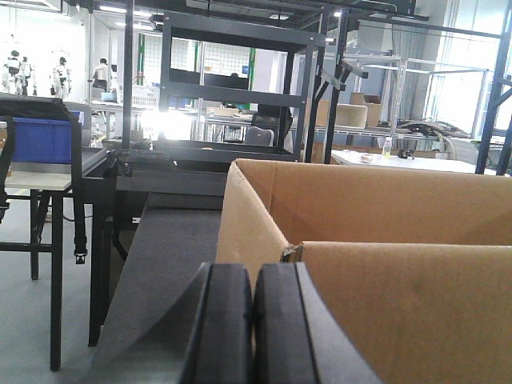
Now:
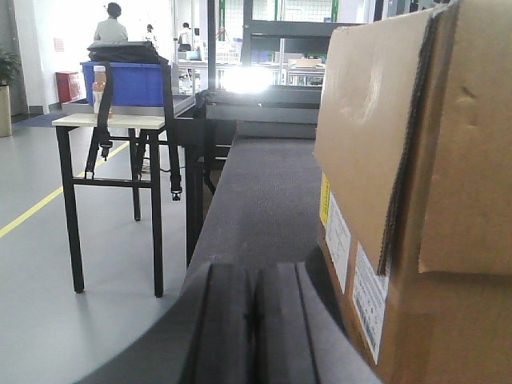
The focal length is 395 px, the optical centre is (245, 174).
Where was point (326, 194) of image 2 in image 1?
hidden
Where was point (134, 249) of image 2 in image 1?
[29, 314]
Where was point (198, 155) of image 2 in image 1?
[107, 214]
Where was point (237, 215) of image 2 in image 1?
[140, 315]
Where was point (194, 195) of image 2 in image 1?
[101, 256]
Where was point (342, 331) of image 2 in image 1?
out of view
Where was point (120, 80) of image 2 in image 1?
[23, 136]
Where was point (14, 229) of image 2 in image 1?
out of view
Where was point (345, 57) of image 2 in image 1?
[239, 205]
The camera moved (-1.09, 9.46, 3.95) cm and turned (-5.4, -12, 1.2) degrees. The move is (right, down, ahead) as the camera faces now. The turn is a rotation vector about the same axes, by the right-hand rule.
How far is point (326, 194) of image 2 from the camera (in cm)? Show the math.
In image 1: hidden, so can't triangulate
Depth ≈ 46.3 cm
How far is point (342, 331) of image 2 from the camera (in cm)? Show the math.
In image 1: out of view, so can't triangulate
Depth ≈ 34.4 cm
